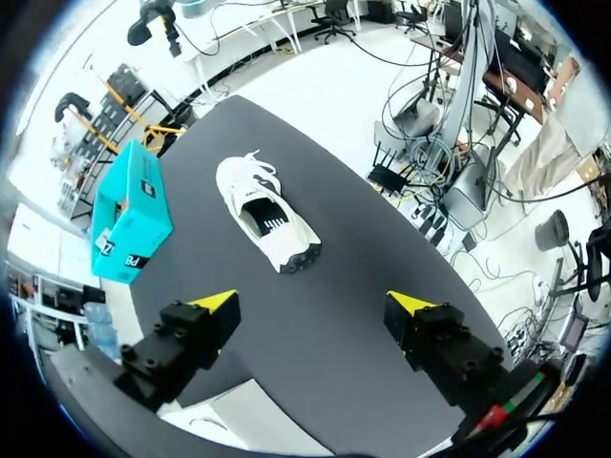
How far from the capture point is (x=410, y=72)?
1.544m

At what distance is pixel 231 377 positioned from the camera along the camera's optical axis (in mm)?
289

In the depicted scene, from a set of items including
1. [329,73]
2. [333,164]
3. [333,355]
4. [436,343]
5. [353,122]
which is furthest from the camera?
[329,73]

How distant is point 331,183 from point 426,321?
345 mm

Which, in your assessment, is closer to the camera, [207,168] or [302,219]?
[302,219]

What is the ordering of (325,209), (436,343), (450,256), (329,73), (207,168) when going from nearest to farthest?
(436,343) < (325,209) < (207,168) < (450,256) < (329,73)

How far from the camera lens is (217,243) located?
1.299 ft

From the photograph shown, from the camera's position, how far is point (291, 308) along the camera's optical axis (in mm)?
321

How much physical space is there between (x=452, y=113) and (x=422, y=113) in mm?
370

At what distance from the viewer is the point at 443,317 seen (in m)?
0.062

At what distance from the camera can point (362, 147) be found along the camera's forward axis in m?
1.269

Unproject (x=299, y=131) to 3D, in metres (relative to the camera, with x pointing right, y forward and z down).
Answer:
(-0.026, 0.458, -0.230)

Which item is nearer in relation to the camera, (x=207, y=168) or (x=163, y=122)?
(x=207, y=168)

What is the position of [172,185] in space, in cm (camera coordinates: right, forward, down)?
(-42.5, 50.7, -12.0)

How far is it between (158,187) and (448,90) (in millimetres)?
2212

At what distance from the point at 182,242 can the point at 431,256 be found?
0.535 metres

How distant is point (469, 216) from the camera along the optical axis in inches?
30.28

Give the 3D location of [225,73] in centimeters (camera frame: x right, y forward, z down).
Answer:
(-129.6, 225.0, -231.9)

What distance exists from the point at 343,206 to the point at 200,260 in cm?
32.2

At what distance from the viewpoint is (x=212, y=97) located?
209.6 centimetres

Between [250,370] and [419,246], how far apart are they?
0.381m

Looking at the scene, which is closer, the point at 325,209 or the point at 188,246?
the point at 325,209

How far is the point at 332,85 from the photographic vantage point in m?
1.617
